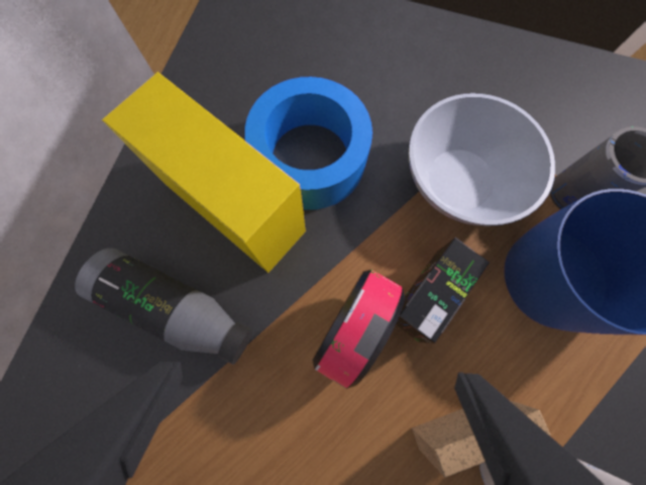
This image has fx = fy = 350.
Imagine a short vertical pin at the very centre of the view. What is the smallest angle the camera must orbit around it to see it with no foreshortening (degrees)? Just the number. 75
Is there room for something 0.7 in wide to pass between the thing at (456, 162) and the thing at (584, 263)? no
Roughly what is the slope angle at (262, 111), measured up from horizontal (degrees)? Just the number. 1
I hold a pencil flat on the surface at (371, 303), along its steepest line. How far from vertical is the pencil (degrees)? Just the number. 70
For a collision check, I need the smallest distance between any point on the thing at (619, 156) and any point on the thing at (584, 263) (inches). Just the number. 0.6
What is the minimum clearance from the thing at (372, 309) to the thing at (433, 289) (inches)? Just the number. 0.2
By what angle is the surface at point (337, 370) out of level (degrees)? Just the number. 54
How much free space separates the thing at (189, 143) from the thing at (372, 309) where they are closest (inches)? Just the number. 2.6
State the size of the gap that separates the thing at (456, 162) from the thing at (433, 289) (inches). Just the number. 0.6
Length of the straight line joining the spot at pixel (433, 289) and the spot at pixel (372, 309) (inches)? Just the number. 2.7
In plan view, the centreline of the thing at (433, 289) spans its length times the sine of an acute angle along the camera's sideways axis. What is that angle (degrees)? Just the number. 36
